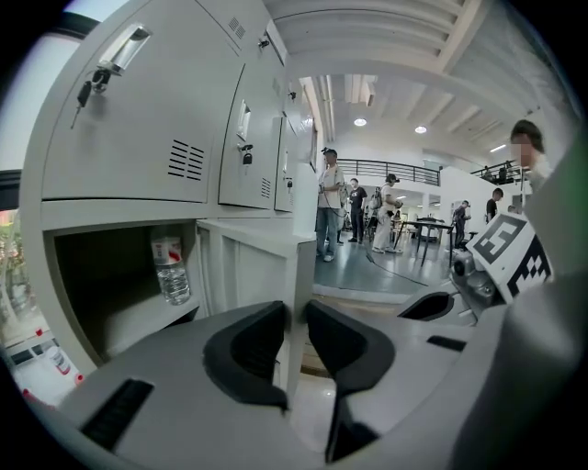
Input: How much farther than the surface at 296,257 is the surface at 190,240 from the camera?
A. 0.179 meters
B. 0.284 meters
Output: A
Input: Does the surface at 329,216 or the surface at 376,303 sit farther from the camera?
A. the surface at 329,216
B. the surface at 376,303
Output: A
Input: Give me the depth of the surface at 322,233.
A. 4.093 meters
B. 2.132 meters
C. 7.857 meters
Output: B
